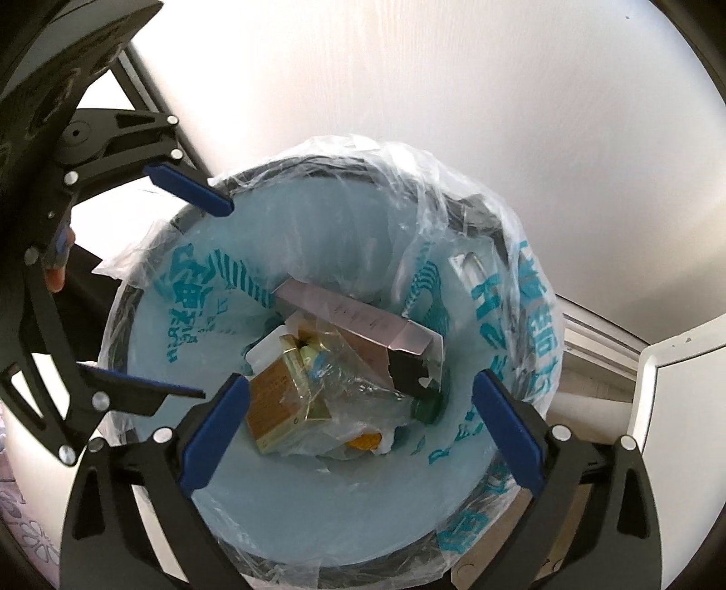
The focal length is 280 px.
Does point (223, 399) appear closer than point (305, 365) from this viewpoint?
Yes

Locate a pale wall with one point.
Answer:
(408, 91)

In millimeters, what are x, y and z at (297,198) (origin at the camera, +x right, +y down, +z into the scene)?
(-37, -63, 154)

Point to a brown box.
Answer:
(272, 403)

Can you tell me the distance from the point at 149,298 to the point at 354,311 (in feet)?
0.452

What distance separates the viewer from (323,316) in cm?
20.3

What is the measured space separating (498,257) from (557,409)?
1.121 feet

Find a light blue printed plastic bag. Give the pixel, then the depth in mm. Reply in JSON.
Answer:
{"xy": [150, 336], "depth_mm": 138}

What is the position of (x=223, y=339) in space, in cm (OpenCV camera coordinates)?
(-11.3, 2.9, 21.3)

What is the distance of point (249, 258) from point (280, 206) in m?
0.049

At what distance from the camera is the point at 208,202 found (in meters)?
0.122

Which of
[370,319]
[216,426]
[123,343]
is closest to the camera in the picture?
[216,426]

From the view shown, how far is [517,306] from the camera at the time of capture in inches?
4.02

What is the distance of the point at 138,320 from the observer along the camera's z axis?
0.128m

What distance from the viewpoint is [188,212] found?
13.4 centimetres

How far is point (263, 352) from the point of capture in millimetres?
249

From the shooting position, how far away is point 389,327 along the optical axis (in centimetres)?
17.9

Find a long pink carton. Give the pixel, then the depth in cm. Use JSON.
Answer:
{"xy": [363, 322], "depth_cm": 18.7}

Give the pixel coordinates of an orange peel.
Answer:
(363, 440)

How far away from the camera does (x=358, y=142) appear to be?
0.422 ft

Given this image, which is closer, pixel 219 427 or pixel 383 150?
pixel 219 427

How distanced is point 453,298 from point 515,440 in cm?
8.5
